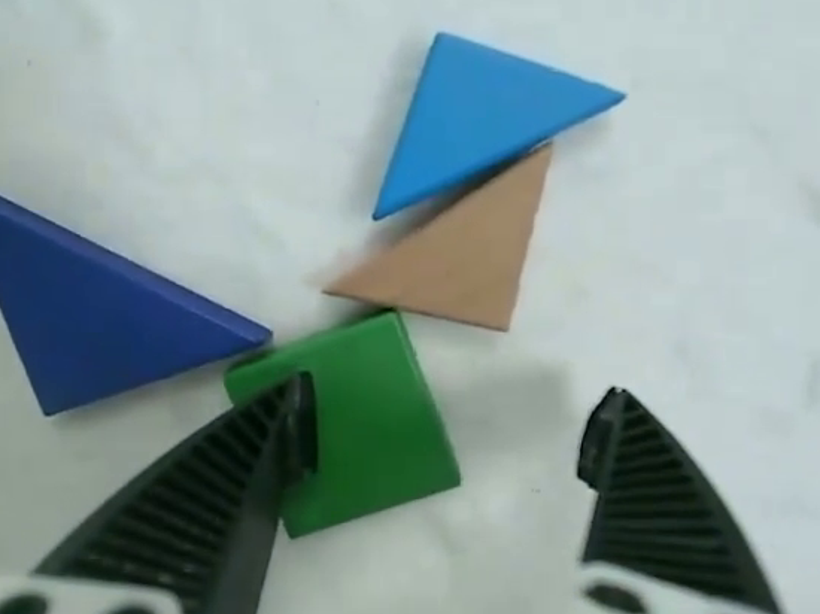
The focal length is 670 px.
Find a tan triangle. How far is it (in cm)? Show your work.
Pixel: (462, 263)
Edges: (435, 215), (507, 328)
Size in the image = sqrt((507 - 435)**2 + (328 - 215)**2) = 134 px
Physical size ~ 2.4 cm
Distance = focal length * physical size / size in the image = 670 * 2.4 / 134 = 12.0 cm
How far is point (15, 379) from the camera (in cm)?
14.3
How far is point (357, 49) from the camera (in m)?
0.123
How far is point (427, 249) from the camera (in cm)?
11.9
